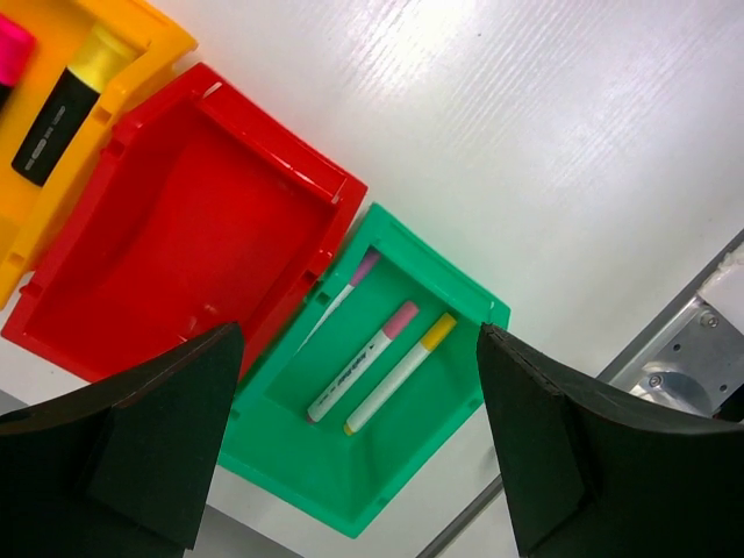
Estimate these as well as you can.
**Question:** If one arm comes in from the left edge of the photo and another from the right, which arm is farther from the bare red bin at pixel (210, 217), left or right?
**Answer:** right

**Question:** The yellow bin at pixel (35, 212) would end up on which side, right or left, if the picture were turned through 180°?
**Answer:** right

